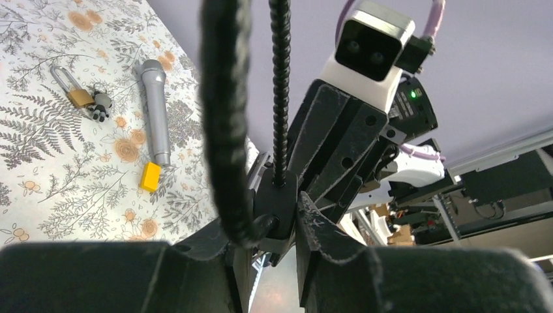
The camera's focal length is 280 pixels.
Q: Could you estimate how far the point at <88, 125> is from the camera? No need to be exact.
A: 45 centimetres.
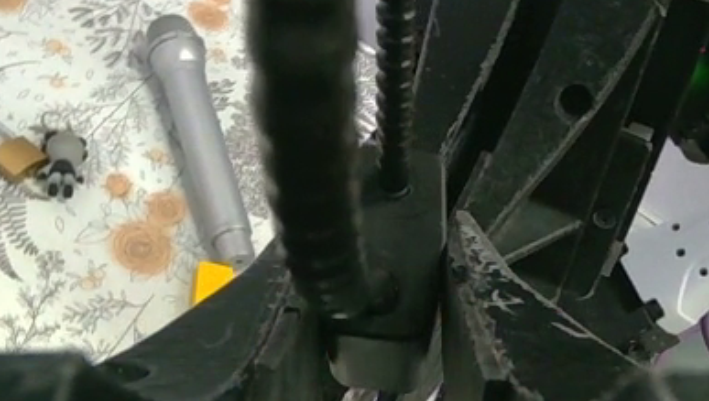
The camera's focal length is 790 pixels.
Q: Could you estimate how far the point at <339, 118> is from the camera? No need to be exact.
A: 7 centimetres.
